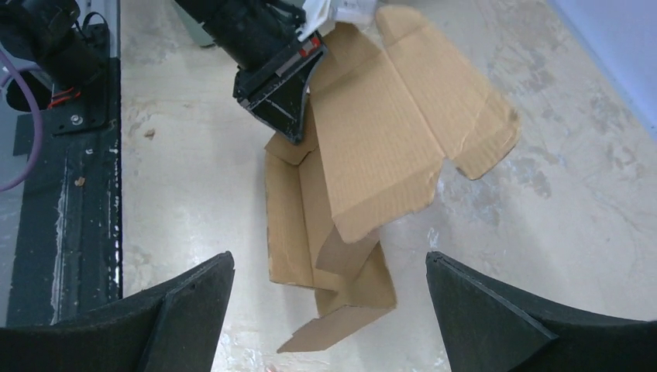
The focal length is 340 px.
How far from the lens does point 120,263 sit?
0.381 metres

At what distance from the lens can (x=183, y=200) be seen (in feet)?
1.363

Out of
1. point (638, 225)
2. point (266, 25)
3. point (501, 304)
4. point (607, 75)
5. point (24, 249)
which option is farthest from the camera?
point (607, 75)

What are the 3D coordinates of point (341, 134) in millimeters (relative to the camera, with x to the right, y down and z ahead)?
(5, -47, 281)

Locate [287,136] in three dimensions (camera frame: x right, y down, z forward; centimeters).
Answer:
(-5.4, -6.2, 38.5)

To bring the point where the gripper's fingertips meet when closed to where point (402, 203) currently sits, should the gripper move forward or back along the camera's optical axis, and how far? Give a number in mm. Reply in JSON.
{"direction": "forward", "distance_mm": 55}

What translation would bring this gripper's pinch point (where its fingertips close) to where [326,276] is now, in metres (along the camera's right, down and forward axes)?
(-0.005, 0.049, 0.149)

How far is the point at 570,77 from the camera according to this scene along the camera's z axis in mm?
500

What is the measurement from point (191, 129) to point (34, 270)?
0.238 metres

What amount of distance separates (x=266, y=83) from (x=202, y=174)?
170 millimetres

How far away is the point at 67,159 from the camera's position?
16.91 inches

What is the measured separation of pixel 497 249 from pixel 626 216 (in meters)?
0.174

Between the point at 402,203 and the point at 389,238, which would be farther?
the point at 389,238

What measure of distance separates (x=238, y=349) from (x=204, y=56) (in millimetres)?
417

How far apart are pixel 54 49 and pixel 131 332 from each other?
0.501 metres

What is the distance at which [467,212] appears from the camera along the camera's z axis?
411mm

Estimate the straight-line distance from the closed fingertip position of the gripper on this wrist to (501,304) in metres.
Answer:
0.078

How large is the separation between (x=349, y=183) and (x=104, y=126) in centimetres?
39.2

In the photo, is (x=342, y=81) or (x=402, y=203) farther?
(x=342, y=81)

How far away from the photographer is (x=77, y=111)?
0.452 m

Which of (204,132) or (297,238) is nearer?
(297,238)

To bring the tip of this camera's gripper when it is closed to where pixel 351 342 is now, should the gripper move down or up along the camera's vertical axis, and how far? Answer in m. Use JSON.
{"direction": "down", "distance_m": 0.132}

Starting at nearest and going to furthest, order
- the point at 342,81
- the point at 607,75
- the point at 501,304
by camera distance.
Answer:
the point at 501,304, the point at 342,81, the point at 607,75

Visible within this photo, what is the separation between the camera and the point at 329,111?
309mm

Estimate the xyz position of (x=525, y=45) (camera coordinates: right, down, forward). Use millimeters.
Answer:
(302, -230, 526)

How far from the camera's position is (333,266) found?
10.18 inches

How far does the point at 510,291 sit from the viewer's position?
95 millimetres
